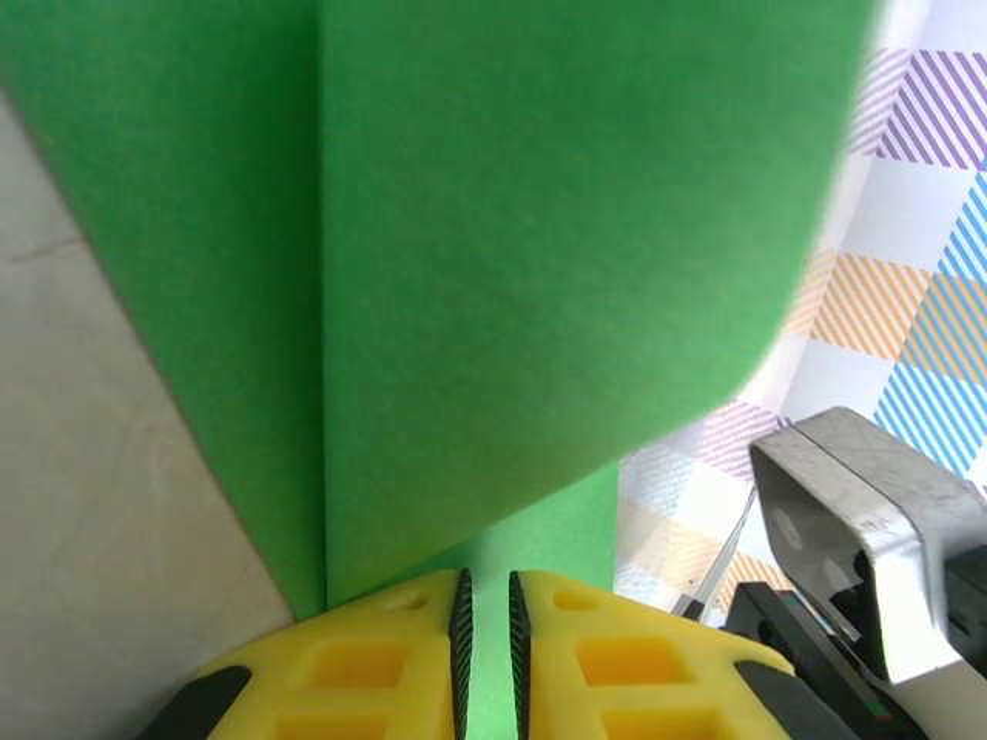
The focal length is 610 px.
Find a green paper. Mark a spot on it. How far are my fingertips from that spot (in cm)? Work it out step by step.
Where the fingertips would meet: at (489, 601), depth ≈ 9.3 cm
Green paper: at (574, 196), depth ≈ 5.4 cm
Forward = object depth − fingertip depth = 5.4 − 9.3 = -3.9 cm
Right of the fingertips ≈ 0.7 cm
Down from the fingertips ≈ -5.1 cm
Straight-line distance = √(forward² + right² + down²) = √((-3.9)² + 0.7² + (-5.1)²) = 6.5 cm
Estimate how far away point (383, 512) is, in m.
0.072
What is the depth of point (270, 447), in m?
0.062
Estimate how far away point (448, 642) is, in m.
0.068
